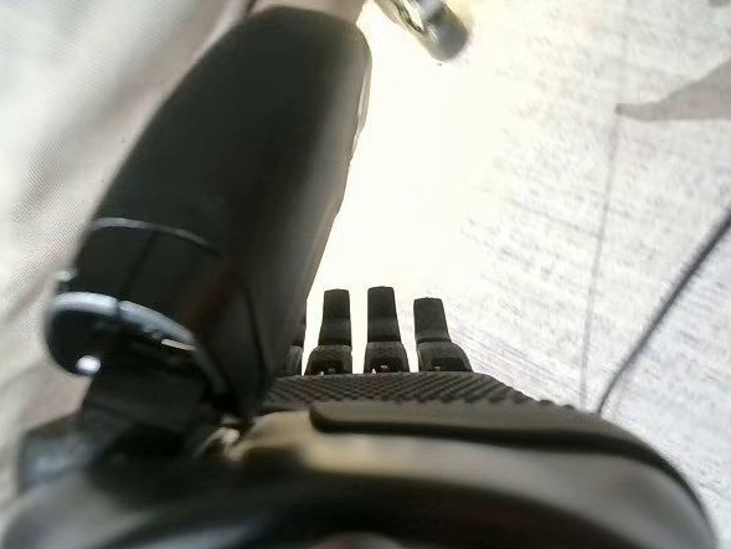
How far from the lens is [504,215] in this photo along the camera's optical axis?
62.9cm

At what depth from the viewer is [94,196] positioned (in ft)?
1.39

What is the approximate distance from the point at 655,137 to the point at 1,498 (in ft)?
4.13

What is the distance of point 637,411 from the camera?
61.6 cm

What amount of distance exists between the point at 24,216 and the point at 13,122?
0.343 feet

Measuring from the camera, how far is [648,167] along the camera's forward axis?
555mm

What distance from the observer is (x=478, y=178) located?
0.63 meters

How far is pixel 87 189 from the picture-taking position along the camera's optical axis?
0.41 meters

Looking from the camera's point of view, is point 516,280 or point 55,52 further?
point 516,280

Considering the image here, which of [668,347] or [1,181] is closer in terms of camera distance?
[1,181]

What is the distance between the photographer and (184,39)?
0.39 m

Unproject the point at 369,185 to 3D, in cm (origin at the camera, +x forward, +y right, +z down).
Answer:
(69.5, 0.6, -16.4)

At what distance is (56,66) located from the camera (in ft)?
1.12

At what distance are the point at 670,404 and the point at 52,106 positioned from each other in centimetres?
89.1

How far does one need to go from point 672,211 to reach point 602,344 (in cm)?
21.3

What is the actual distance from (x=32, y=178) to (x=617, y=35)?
0.75 metres

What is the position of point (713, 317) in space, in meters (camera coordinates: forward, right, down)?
(0.561, 0.484, 0.060)

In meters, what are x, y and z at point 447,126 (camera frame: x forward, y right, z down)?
(0.632, 0.132, -0.243)

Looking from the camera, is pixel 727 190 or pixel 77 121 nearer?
pixel 77 121

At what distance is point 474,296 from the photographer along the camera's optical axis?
668 millimetres

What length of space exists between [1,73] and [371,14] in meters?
0.54
